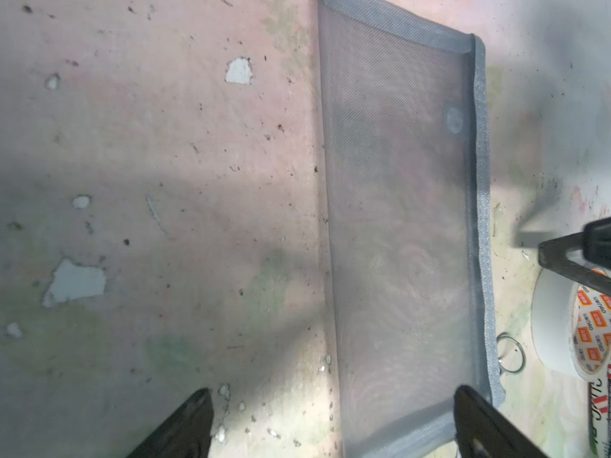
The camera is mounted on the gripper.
### How far forward of the tool tip is the tape roll @ [571, 349], along the tool axis? Roughly is fine.
8 centimetres

### Relative to my gripper, is the tape roll @ [571, 349] on the left or the right?
right

